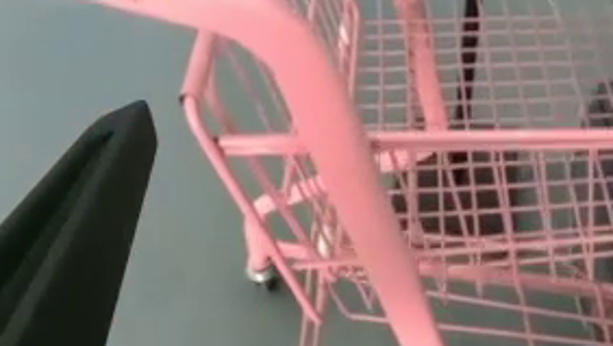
Input: What's the distance from my viewpoint to the surface at (583, 316), in cm?
Output: 97.8 cm
Input: The surface at (546, 327) is how far from the camera, in cm?
Output: 102.6 cm
Input: What is the depth value of the surface at (374, 203), in cm?
Output: 37.4 cm
Input: Check whether the distance from the camera to the surface at (483, 307) exceeds 79 cm. True or false?
Output: true
Input: Please tell me the depth of the surface at (179, 305) as seen from the camera. (in cm)
Output: 112.1 cm
Input: How far is the surface at (305, 75) from me, looking through this camera, in cm?
Output: 30.8 cm
